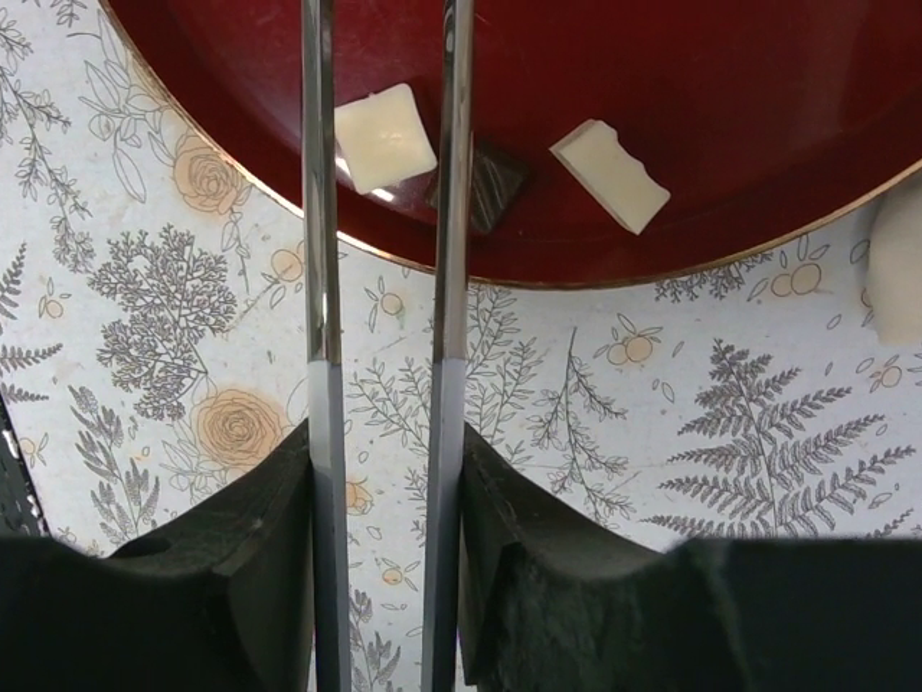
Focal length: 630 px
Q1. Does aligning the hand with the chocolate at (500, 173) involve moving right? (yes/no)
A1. Yes.

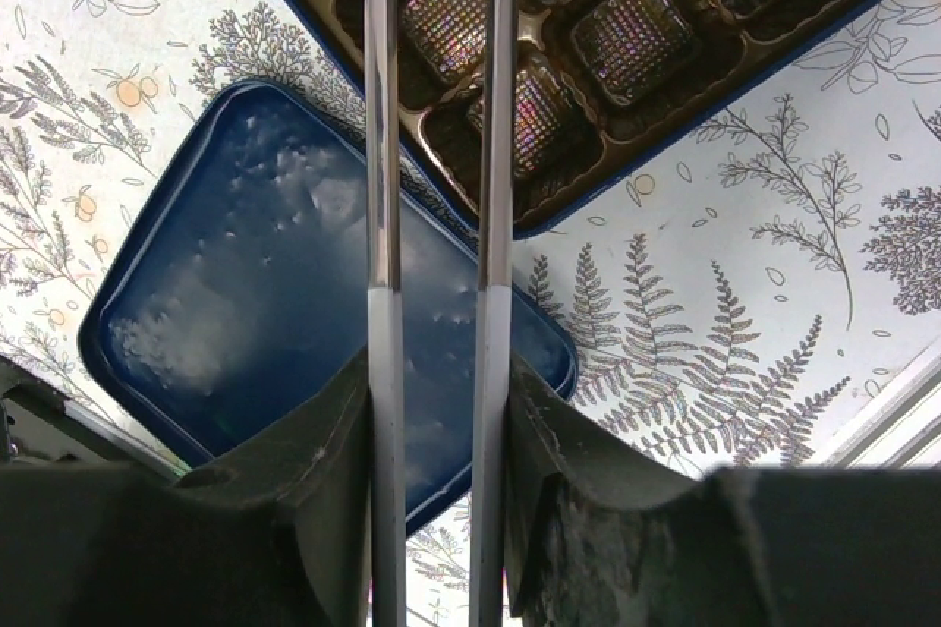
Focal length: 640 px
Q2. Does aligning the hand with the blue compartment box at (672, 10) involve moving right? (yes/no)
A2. Yes.

